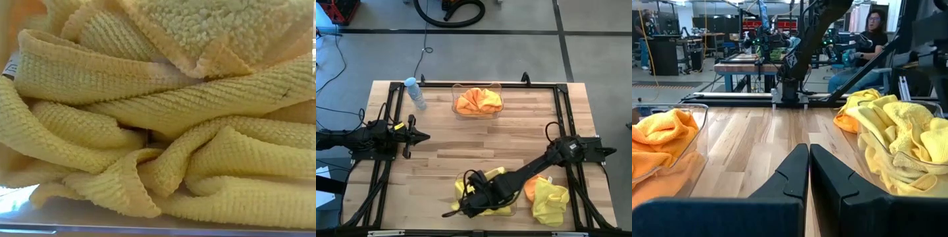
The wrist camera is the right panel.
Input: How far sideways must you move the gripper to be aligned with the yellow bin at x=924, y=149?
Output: 17.5cm right.
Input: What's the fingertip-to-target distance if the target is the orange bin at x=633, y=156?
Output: 27.8cm.
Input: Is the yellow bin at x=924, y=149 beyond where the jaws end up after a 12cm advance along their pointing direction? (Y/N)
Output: Y.
